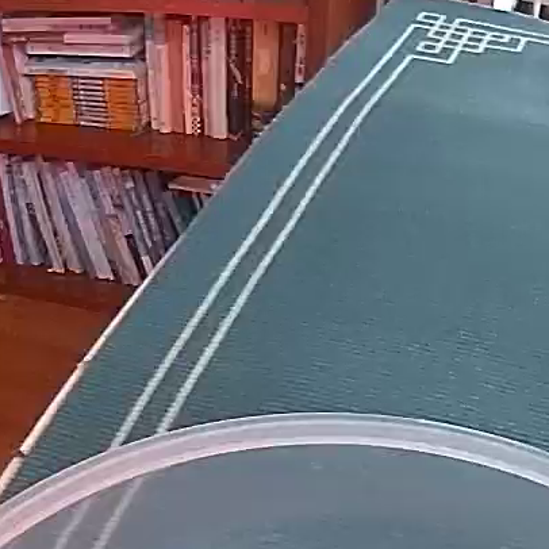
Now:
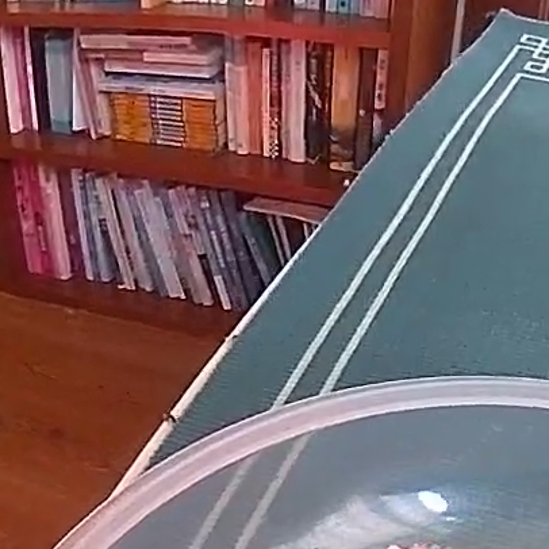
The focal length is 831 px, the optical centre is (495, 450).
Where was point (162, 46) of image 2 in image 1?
[83, 27]
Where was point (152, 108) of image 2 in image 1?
[74, 90]
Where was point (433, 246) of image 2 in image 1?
[295, 253]
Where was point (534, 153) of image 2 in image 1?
[415, 144]
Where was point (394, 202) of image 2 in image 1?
[260, 204]
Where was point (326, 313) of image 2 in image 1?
[178, 331]
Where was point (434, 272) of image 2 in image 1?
[293, 282]
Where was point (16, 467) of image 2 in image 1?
out of view
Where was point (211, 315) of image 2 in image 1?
hidden
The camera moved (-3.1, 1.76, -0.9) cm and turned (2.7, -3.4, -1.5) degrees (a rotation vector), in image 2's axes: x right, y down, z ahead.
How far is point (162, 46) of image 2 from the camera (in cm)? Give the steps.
Same point in image 1: (83, 27)
Lens distortion: too large to triangulate
Depth ≈ 110.7 cm
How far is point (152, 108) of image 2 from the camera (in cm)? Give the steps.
Same point in image 1: (74, 90)
Lens distortion: too large to triangulate
Depth ≈ 118.2 cm
